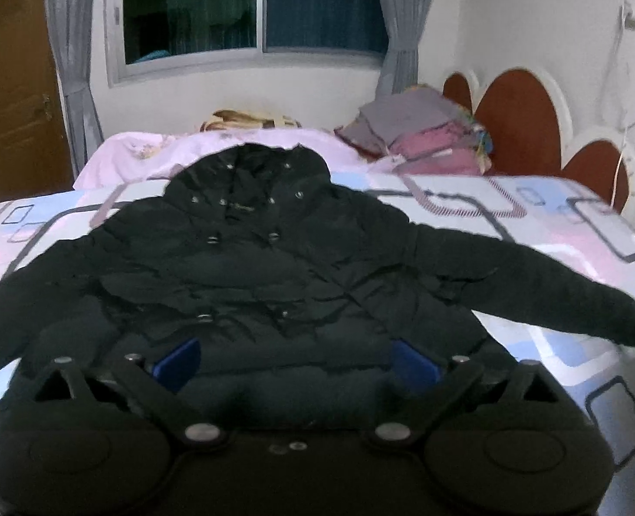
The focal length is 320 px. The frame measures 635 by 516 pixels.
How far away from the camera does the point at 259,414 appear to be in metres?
0.201

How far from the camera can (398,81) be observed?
160.9cm

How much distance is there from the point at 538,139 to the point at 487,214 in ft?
3.082

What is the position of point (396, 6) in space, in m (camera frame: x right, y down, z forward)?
(0.447, -1.356, 1.324)

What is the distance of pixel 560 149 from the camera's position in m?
0.965

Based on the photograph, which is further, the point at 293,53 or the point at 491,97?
the point at 293,53

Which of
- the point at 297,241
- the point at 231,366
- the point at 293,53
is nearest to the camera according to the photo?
the point at 231,366

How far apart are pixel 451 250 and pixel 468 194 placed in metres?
0.246

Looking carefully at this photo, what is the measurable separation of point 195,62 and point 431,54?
1347mm

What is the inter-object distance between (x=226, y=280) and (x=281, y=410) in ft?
0.541

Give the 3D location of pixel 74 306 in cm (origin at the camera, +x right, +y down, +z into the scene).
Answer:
(-24.1, 4.8, 25.3)

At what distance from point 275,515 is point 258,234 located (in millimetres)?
370

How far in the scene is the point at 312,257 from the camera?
1.218ft

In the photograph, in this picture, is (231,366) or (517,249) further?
(517,249)

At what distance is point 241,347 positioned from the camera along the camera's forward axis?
257 mm

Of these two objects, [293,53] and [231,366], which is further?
[293,53]

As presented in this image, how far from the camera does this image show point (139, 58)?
133.9cm

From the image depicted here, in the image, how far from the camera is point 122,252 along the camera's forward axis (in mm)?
342

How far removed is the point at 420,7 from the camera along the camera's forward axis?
134.1 cm

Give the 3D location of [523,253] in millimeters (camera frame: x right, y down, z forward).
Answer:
(292, -7, 392)

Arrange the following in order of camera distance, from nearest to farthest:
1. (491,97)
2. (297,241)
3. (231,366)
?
(231,366)
(297,241)
(491,97)

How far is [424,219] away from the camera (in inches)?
19.30

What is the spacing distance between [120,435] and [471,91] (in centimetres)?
187.3
